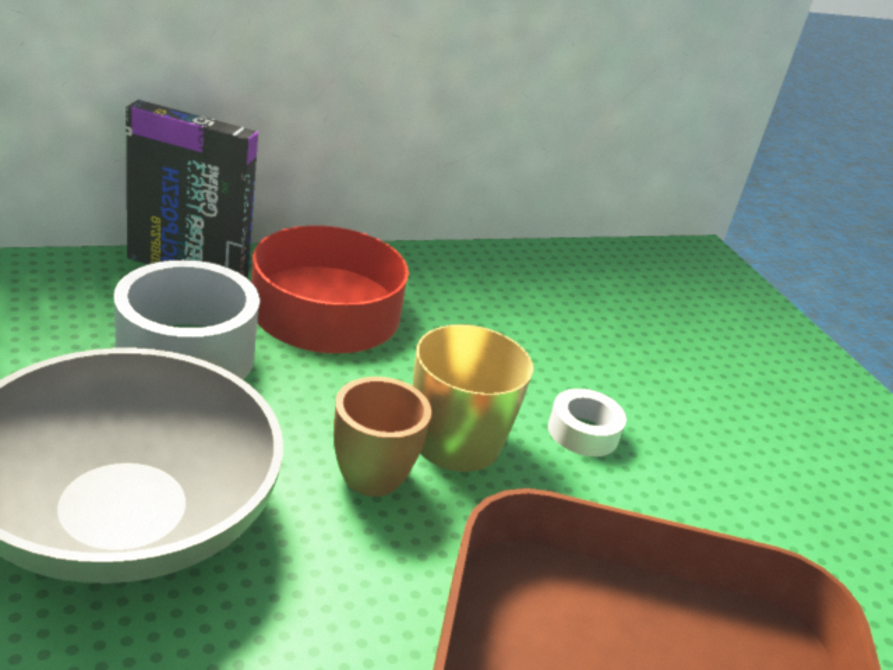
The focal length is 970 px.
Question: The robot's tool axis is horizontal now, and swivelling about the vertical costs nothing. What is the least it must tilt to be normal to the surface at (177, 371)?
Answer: Approx. 10°

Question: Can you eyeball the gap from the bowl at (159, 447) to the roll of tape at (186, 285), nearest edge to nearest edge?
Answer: Approx. 1.8 centimetres

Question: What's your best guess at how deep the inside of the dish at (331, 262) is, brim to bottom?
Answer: Approx. 3.6 centimetres

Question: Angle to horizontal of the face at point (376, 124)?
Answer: Approx. 90°

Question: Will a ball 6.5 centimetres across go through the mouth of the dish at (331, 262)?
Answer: Yes

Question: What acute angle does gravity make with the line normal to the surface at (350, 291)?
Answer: Approx. 0°

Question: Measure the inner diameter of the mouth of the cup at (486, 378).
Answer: Approx. 7.1 centimetres

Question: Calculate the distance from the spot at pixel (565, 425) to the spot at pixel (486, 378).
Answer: Approx. 6.1 centimetres

